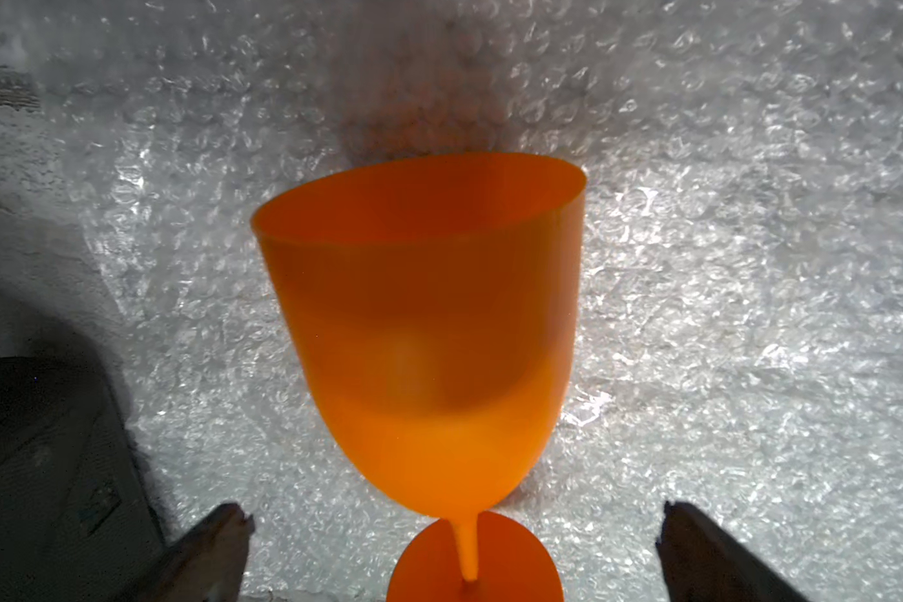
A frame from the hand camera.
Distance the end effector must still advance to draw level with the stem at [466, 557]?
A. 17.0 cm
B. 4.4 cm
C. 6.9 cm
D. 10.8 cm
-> B.
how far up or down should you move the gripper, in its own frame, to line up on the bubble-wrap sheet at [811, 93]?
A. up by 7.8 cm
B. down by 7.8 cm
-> A.
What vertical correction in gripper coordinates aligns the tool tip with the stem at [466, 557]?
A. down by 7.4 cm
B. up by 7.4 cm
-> A.
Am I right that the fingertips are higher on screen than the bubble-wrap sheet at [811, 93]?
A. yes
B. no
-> B.
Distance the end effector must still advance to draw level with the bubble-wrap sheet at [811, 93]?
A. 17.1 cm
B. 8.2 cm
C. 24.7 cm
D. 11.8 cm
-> B.
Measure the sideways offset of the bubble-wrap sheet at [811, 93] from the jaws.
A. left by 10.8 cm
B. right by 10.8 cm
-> B.
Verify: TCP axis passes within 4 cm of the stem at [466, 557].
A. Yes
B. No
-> B.
